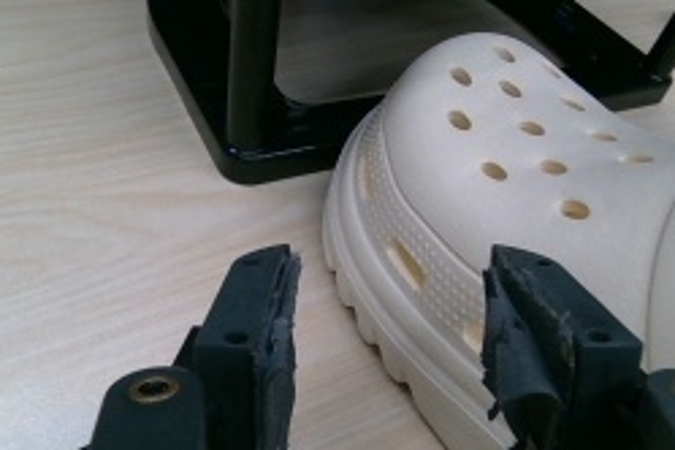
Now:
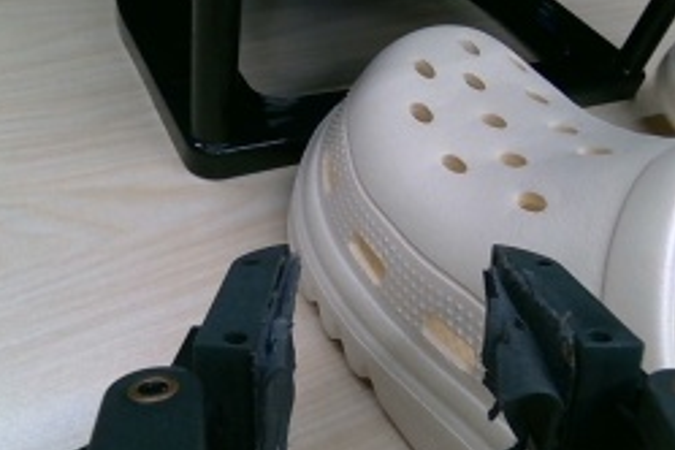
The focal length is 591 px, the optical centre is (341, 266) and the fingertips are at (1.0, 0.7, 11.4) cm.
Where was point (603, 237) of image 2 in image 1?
[649, 245]
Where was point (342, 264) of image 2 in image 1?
[380, 269]
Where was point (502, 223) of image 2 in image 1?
[545, 230]
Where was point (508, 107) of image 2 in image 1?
[545, 114]
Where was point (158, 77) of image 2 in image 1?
[191, 83]
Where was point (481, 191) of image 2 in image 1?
[521, 198]
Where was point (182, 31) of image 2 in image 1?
[215, 38]
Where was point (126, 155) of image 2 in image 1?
[162, 161]
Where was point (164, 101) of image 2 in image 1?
[197, 107]
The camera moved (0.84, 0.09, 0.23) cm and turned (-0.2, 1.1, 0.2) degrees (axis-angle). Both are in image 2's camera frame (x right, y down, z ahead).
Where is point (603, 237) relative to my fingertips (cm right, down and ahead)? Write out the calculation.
Match in image 1: (649, 245)
Lens distortion: small
Without the rotation = (649, 245) rotated by (0.2, -1.1, -0.2) degrees = (635, 242)
Shift in x = 635 - 603 = 32 px
Pixels from centre = 635 - 341 = 294 px
Depth = (focal length × move right - pixels from centre × move ahead) / shift = (591 × 0.84 - 294 × 0.23) / 32 = (496.44 - 67.62) / 32 = 428.82 / 32 = 13.4 cm
Right of the camera = (x - centre x) × depth / focal length = (603 - 341) × 13.4 / 591 = 5.9 cm
Down from the camera = (y - centre y) × depth / focal length = (237 - 266) × 13.4 / 591 = -0.7 cm
From the fingertips = (right, down, depth) - fingertips = (5.9, -0.7, 13.4) - (1.0, 0.7, 11.4) = (4.9, -1.4, 2.0) cm
Between the fingers? no
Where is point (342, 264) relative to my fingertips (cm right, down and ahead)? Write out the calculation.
Match in image 1: (380, 269)
Lens distortion: small
Without the rotation = (380, 269) rotated by (0.2, -1.1, -0.2) degrees = (369, 267)
Shift in x = 369 - 342 = 27 px
Pixels from centre = 369 - 341 = 28 px
Depth = (focal length × move right - pixels from centre × move ahead) / shift = (591 × 0.84 - 28 × 0.23) / 27 = (496.44 - 6.44) / 27 = 490 / 27 = 18.1 cm
Right of the camera = (x - centre x) × depth / focal length = (342 - 341) × 18.1 / 591 = 0.0 cm
Down from the camera = (y - centre y) × depth / focal length = (264 - 266) × 18.1 / 591 = -0.1 cm
From the fingertips = (right, down, depth) - fingertips = (0.0, -0.1, 18.1) - (1.0, 0.7, 11.4) = (-1.0, -0.8, 6.7) cm
Between the fingers? no
